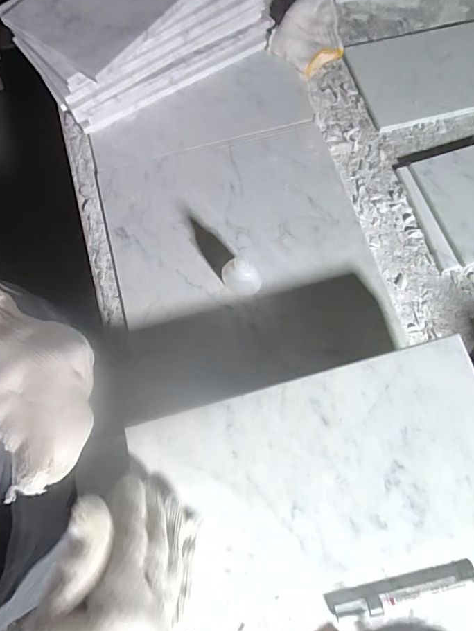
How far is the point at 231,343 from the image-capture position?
18.59 inches

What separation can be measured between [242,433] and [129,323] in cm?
20.4

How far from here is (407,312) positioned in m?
0.48

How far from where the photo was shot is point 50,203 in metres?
1.75

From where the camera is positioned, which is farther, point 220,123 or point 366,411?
point 220,123

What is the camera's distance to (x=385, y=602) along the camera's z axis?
15.32 inches

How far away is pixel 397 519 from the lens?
1.071ft

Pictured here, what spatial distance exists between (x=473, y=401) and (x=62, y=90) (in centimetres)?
56.6

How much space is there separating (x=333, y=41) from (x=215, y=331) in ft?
1.50

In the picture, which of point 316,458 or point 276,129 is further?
point 276,129

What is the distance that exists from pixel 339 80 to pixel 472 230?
0.951 feet

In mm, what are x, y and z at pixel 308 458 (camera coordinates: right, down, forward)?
(60, 116, 338)

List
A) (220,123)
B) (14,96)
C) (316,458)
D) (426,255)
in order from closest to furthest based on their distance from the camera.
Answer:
(316,458)
(426,255)
(220,123)
(14,96)

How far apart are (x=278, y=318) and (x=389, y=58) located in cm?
43.7

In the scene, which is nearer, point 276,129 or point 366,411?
point 366,411

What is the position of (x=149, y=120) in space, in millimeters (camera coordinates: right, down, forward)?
(-121, -272, 553)

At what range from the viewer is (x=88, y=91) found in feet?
1.63

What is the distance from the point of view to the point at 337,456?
1.111 ft

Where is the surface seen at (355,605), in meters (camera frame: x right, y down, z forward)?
(0.111, 0.268, 0.391)

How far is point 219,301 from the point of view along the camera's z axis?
0.48 meters

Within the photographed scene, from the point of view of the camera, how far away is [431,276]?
1.602 feet

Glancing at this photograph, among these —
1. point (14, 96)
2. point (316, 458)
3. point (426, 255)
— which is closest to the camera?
point (316, 458)

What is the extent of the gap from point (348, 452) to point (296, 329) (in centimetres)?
16.3
